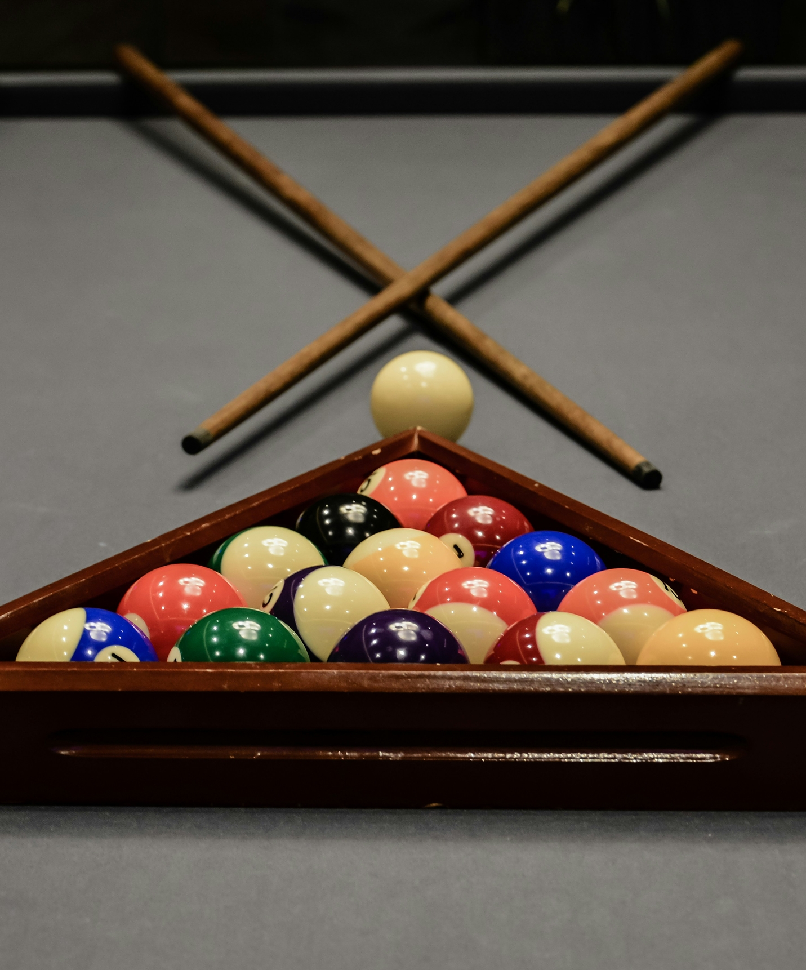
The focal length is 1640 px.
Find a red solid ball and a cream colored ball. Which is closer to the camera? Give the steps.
Red solid ball: pixel (176, 601), depth ≈ 72.4 cm
Cream colored ball: pixel (422, 395), depth ≈ 93.9 cm
Compare the depths: 72.4 < 93.9
Closer: red solid ball
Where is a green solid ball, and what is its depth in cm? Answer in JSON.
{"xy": [240, 639], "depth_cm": 67.3}
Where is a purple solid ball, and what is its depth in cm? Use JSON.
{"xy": [397, 640], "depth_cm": 66.1}
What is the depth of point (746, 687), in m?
0.629
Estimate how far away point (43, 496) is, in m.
0.907
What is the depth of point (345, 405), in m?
1.043
